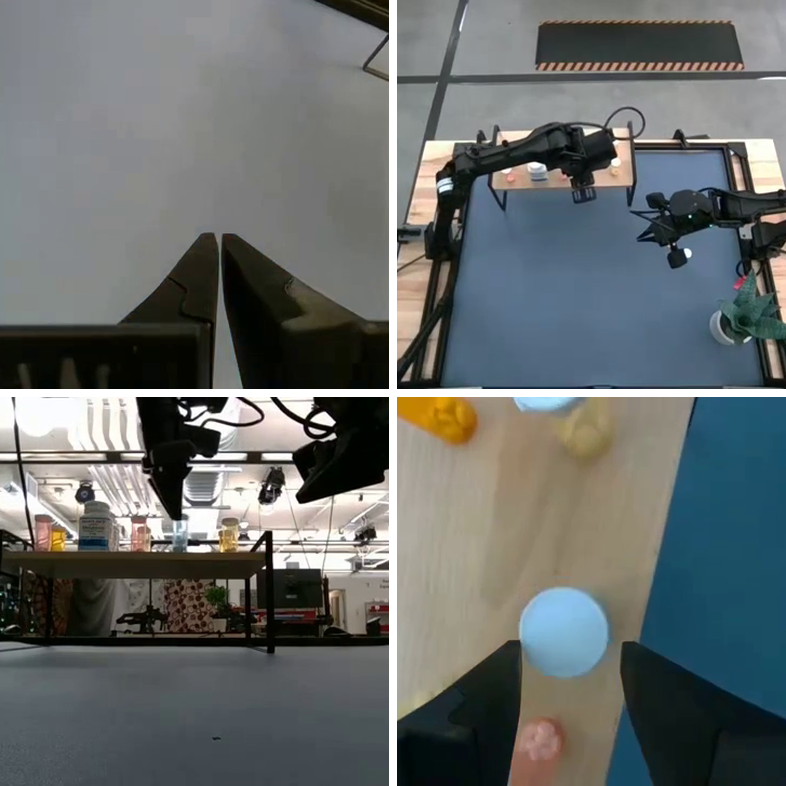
Is the yellowish bottle @ (582, 436) within a radius of 20 centimeters around the gripper fingertips? Write 1 for yes and 0 for no.

1

